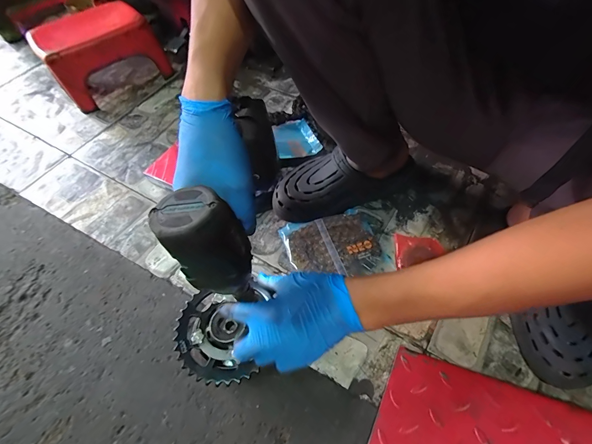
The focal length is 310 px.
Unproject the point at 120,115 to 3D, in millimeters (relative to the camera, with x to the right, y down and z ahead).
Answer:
(-416, -252, 769)

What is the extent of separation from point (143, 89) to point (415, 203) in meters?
0.730

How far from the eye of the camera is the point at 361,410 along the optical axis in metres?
0.380

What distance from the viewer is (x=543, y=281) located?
0.702 ft

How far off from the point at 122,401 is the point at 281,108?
63.8 cm

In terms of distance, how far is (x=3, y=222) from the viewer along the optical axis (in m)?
0.607

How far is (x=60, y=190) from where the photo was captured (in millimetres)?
646

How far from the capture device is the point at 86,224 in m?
0.591

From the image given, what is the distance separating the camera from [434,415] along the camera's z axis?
1.137 ft

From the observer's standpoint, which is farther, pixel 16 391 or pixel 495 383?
pixel 16 391

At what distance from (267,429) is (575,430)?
33.5cm

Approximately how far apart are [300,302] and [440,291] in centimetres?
13.5

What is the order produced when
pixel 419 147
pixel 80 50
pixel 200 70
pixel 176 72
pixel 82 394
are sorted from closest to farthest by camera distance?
pixel 200 70 < pixel 82 394 < pixel 419 147 < pixel 80 50 < pixel 176 72

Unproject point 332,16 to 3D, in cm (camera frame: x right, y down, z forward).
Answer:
(3.1, -16.3, 24.9)

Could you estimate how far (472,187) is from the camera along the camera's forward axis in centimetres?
55.8

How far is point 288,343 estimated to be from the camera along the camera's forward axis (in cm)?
31.4

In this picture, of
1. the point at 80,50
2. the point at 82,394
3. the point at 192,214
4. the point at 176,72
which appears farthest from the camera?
the point at 176,72

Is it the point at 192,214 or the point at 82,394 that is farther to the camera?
the point at 82,394

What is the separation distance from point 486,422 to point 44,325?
62.2 cm

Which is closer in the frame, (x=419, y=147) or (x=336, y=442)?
(x=336, y=442)

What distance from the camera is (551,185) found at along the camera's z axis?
0.283 metres

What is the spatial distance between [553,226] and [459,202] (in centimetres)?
34.3

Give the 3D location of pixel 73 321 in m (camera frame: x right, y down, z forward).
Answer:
(-0.340, 0.153, 0.486)
